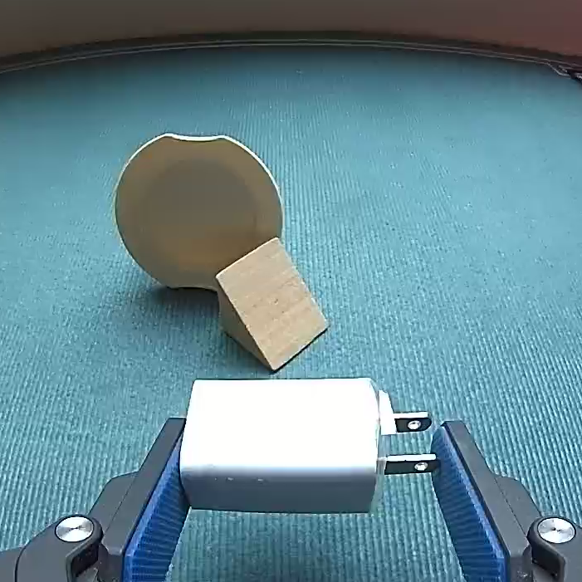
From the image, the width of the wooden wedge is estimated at 1.3 inches.
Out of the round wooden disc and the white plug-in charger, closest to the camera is the white plug-in charger.
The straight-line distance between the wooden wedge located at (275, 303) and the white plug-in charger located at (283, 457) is 3.4 inches.
